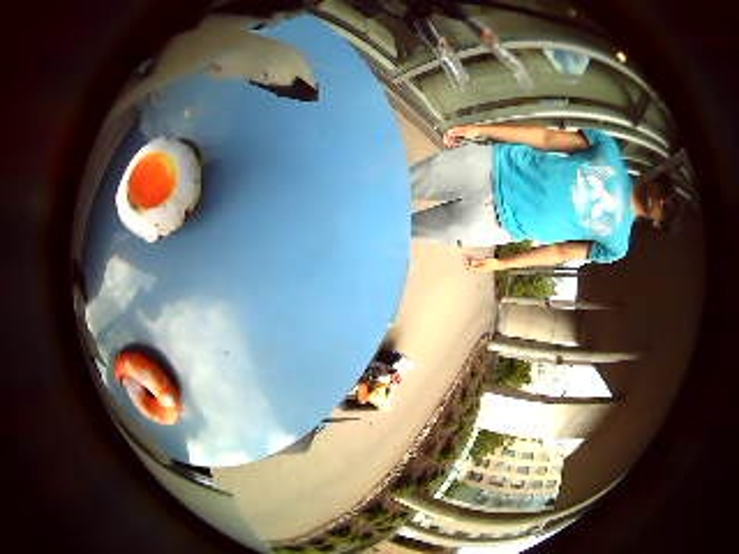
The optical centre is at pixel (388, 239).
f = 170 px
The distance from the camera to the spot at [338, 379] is 32 cm.
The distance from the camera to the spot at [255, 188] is 20 cm.
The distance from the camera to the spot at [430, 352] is 237 cm.
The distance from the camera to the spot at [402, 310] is 174 cm.
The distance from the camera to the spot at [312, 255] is 28 cm.
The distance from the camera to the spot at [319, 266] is 29 cm.
